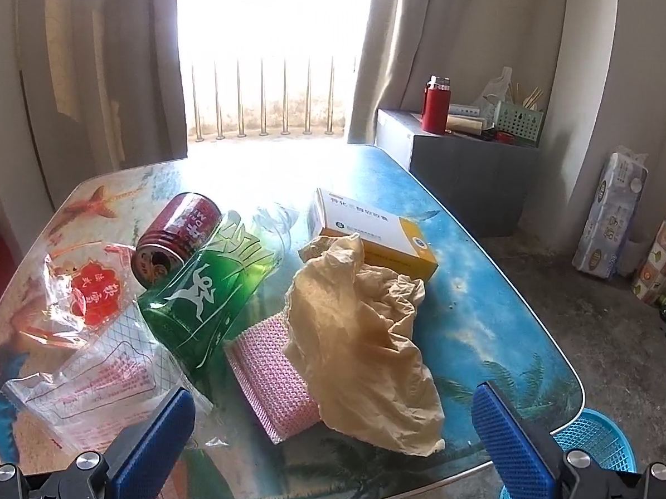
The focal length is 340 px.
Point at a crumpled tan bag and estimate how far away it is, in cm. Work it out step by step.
Position in the image: (368, 350)
Edge pixels: (342, 236), (373, 445)
Apparent span = sqrt((373 - 342)^2 + (445 - 236)^2) = 211 px
Real span ≈ 12.2 cm
Depth = focal length * real span / apparent span = 340 * 12.2 / 211 = 19.7 cm
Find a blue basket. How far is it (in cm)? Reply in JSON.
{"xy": [597, 441], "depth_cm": 47.7}
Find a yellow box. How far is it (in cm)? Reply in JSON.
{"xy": [374, 230], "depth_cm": 29.0}
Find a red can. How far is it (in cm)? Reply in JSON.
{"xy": [176, 244], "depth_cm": 26.1}
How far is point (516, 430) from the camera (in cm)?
8.0
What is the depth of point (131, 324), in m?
0.15
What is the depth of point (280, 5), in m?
1.27
